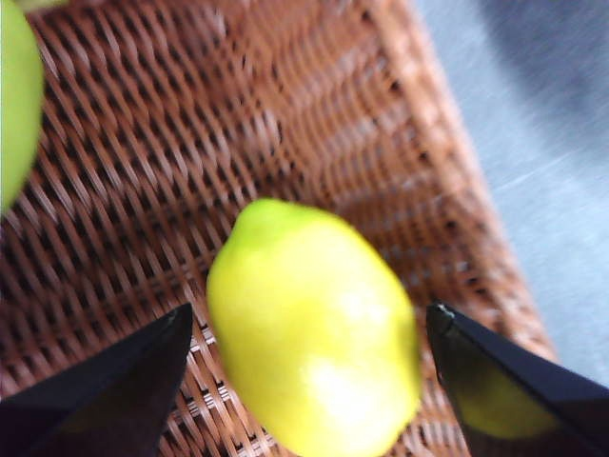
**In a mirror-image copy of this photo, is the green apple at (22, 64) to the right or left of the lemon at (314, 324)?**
right

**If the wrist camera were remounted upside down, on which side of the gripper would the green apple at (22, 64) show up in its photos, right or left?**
right

